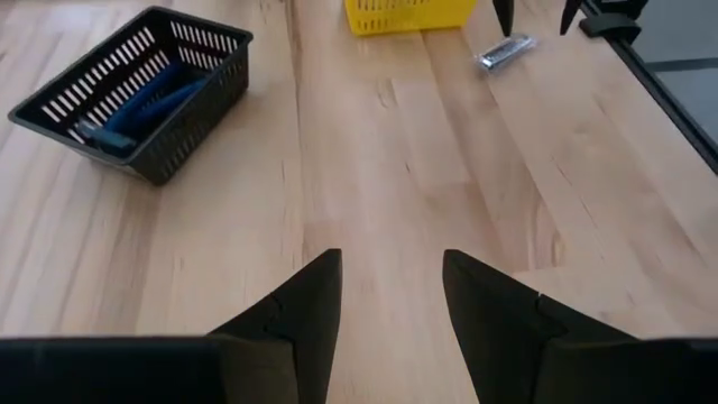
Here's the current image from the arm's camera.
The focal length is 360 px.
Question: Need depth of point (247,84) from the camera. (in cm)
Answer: 33.7

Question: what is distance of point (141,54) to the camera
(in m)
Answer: 0.328

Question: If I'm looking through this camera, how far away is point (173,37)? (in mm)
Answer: 342

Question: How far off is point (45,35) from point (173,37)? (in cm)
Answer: 18.0

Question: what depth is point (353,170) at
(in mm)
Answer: 296

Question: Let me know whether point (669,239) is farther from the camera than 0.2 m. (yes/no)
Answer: Yes

